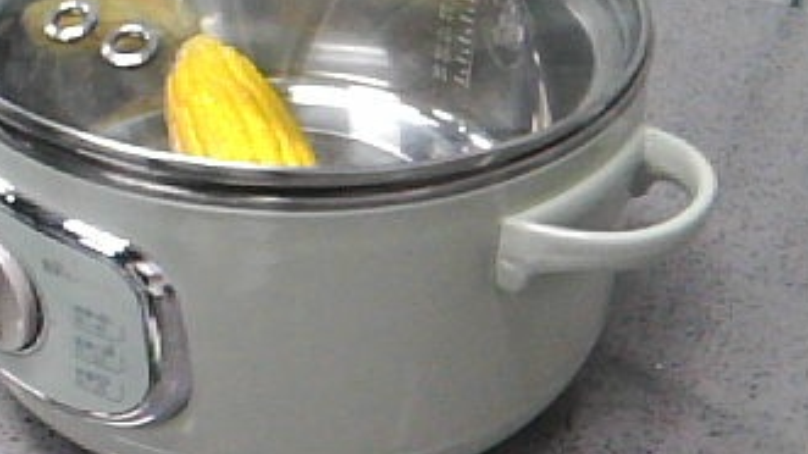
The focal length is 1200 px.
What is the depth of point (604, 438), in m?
0.442
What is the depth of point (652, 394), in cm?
46.1
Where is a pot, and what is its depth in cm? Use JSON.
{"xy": [347, 323], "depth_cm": 33.9}
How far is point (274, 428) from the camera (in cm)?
36.3
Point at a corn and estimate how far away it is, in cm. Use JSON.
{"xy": [228, 115], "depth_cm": 42.9}
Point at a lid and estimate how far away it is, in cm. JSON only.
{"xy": [54, 45], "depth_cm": 43.2}
